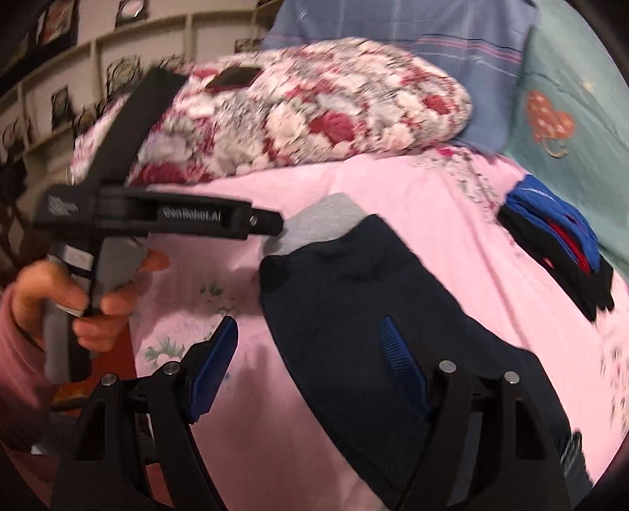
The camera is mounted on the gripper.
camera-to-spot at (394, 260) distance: 19.4 centimetres
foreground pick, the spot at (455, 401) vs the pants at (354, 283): the spot at (455, 401)
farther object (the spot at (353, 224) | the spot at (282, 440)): the spot at (353, 224)
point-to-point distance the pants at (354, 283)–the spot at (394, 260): 4.2 centimetres
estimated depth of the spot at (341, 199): 20.9 centimetres
